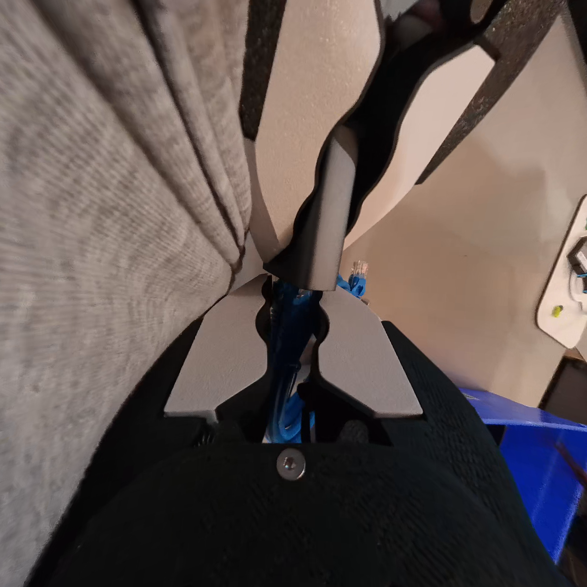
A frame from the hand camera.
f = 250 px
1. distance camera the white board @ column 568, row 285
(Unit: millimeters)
396
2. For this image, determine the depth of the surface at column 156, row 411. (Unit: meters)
0.063
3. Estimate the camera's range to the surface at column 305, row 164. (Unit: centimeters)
8.0
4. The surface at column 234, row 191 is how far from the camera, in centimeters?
7.1
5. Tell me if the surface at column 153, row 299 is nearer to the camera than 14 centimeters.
Yes
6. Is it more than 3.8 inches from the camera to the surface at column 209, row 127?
No
